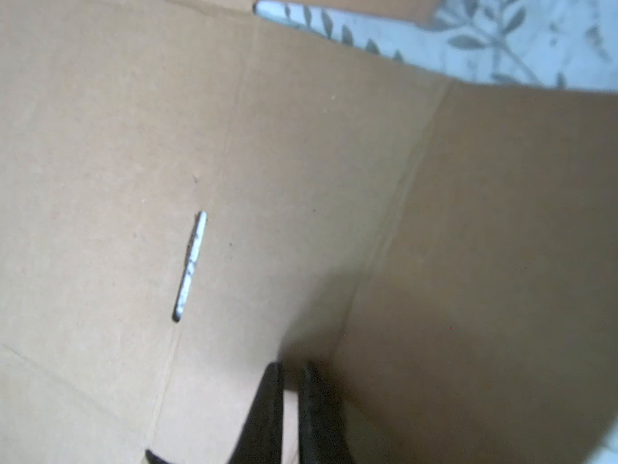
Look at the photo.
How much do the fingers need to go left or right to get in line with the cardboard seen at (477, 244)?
5 cm right.
